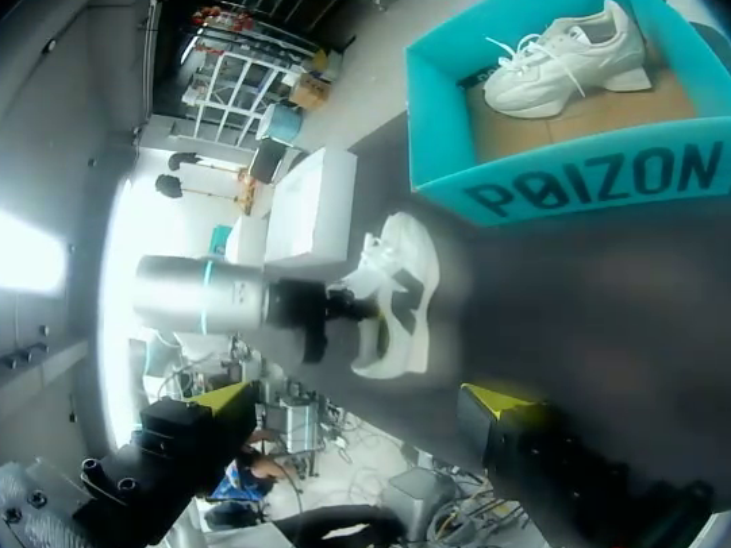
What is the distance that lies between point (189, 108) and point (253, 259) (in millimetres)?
4553

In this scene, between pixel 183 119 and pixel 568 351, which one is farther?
pixel 183 119

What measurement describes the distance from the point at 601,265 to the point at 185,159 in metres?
5.138

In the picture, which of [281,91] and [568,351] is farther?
[281,91]

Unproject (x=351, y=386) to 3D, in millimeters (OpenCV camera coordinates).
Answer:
(-31, 261, 624)

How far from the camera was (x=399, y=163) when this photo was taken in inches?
23.07

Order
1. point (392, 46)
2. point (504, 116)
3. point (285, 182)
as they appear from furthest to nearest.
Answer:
point (392, 46) > point (285, 182) > point (504, 116)

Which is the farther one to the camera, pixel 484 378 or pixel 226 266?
pixel 484 378

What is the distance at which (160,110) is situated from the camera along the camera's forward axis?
11.426ft

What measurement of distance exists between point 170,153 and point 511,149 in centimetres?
519.3

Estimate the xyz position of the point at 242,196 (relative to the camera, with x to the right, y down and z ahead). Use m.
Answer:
(-2.107, -1.351, 4.468)

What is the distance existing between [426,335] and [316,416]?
6.608ft

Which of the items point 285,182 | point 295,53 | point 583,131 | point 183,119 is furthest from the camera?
point 183,119

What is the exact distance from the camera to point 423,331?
46.5cm

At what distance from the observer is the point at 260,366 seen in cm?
338.3

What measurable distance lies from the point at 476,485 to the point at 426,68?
1383 millimetres

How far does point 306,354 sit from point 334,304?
8.0 centimetres

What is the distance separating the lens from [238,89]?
3.040 metres

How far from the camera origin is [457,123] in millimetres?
400

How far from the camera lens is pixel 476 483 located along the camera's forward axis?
89.7 centimetres

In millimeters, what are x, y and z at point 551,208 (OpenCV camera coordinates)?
(232, -83, 294)

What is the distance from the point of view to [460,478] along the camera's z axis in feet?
3.174

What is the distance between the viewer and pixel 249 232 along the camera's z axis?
127.1cm
